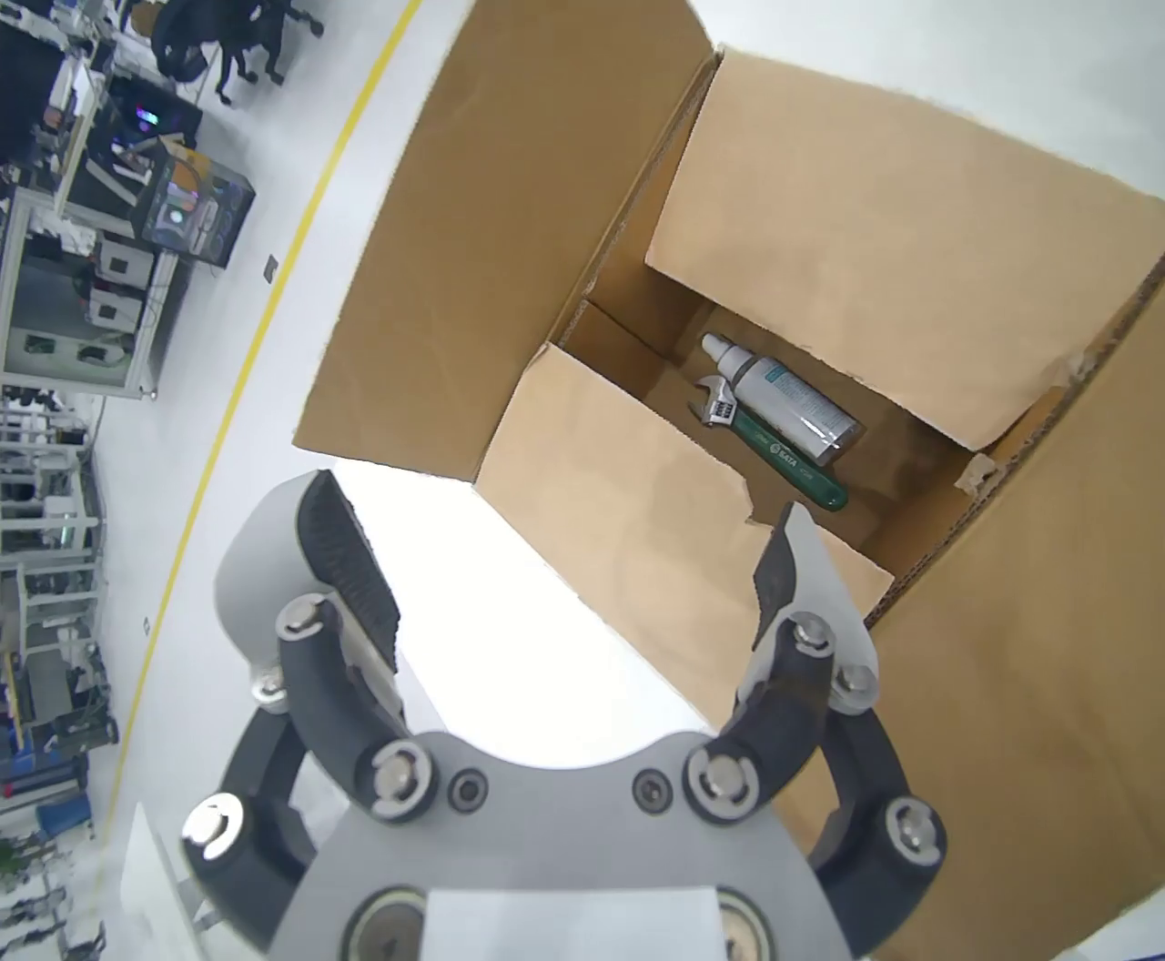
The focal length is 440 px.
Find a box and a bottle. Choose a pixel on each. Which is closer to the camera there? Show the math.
Box: at (507, 345), depth ≈ 27.9 cm
Bottle: at (798, 411), depth ≈ 32.4 cm
Compare the depths: 27.9 < 32.4
Closer: box
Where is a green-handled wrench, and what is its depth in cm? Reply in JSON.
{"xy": [722, 409], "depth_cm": 38.0}
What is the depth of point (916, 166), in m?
0.191
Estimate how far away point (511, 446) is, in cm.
30.0
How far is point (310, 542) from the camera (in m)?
0.090
